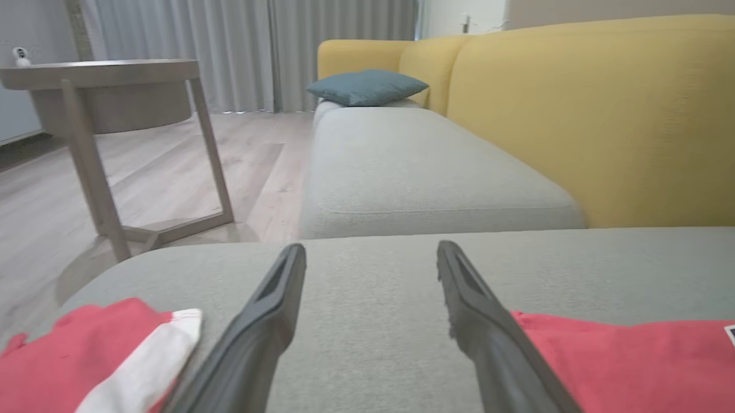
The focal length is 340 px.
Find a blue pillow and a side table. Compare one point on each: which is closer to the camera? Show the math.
Blue pillow: at (366, 87), depth ≈ 161.4 cm
Side table: at (102, 87), depth ≈ 73.8 cm
Compare the depths: 73.8 < 161.4
Closer: side table
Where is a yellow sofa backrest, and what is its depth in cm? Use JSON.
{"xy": [616, 114], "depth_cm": 61.9}
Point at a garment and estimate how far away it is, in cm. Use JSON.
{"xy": [649, 380], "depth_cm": 19.6}
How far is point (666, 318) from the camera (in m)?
0.286
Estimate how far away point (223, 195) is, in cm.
121.3
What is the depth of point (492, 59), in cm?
112.8
